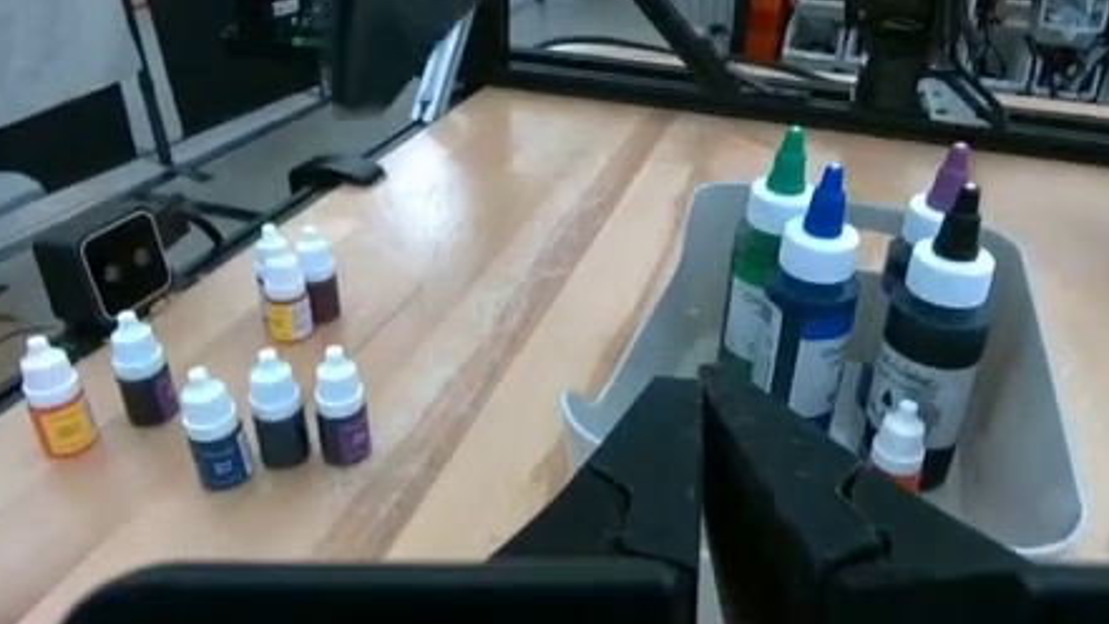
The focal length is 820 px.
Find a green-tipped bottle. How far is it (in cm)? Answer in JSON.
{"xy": [778, 197], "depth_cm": 31.2}
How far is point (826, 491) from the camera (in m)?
0.07
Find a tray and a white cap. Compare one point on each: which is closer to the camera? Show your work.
Tray: pixel (1012, 491), depth: about 26.9 cm
White cap: pixel (338, 391), depth: about 30.0 cm
Compare the depths: 26.9 < 30.0
Closer: tray
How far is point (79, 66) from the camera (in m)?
2.28
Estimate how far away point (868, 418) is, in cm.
31.6
